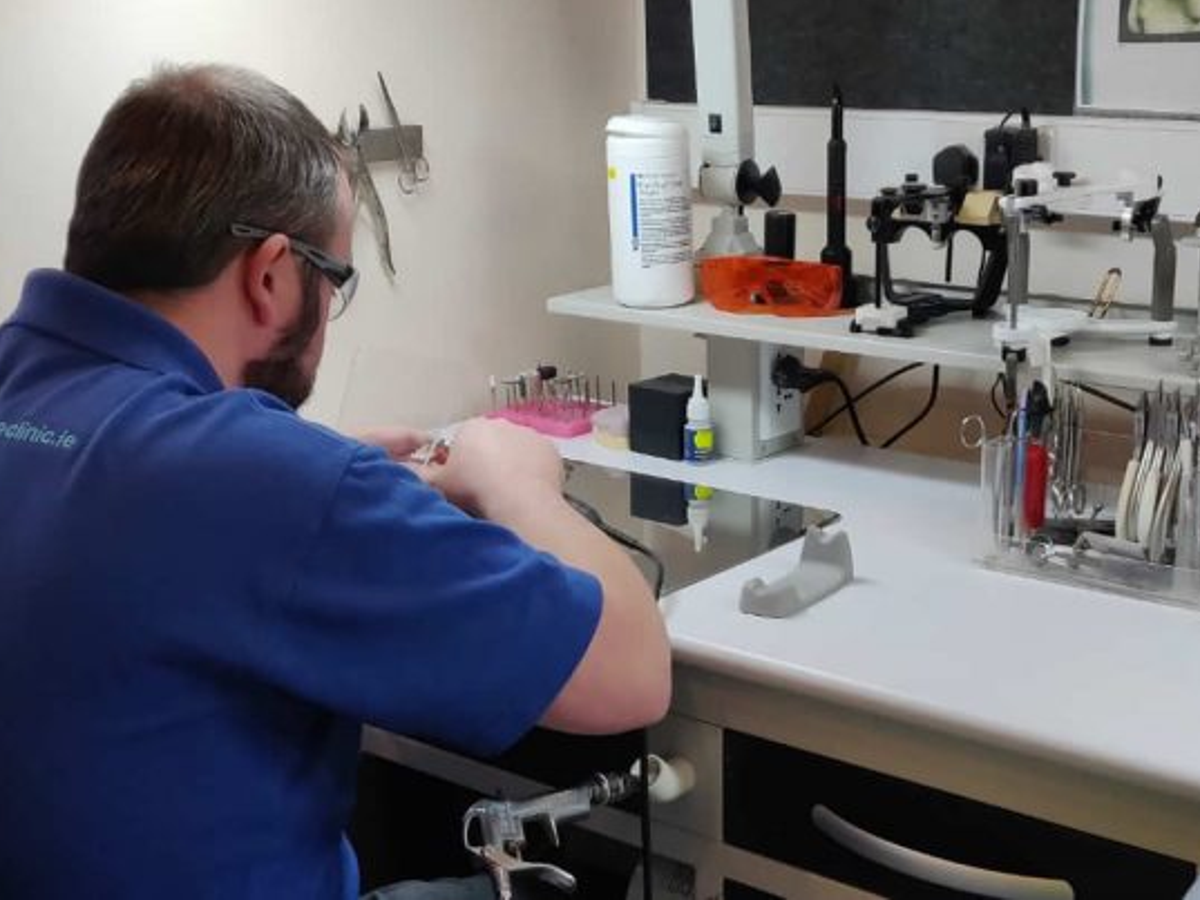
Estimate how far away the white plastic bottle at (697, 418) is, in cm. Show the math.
Edges: (702, 375), (698, 462)
Real span across the view ≈ 10.8 cm
Apparent span = √((702 − 698)² + (462 − 375)²) = 87 px
Focal length ≈ 1630 px
Depth = focal length × real span ÷ apparent span = 1630 × 10.8 ÷ 87 = 202.3 cm
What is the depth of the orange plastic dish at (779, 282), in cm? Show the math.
Edges: (697, 280), (843, 291)
Real span across the view ≈ 17.4 cm
Apparent span = √((843 − 697)² + (291 − 280)²) = 146 px
Depth = focal length × real span ÷ apparent span = 1630 × 17.4 ÷ 146 = 194.3 cm
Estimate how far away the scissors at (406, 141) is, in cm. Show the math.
Edges: (381, 71), (408, 194)
Real span across the view ≈ 16.2 cm
Apparent span = √((408 − 381)² + (194 − 71)²) = 126 px
Depth = focal length × real span ÷ apparent span = 1630 × 16.2 ÷ 126 = 209.6 cm
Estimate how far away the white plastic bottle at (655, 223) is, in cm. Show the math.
Edges: (645, 114), (655, 309)
Real span across the view ≈ 23.6 cm
Apparent span = √((655 − 645)² + (309 − 114)²) = 195 px
Depth = focal length × real span ÷ apparent span = 1630 × 23.6 ÷ 195 = 197.3 cm
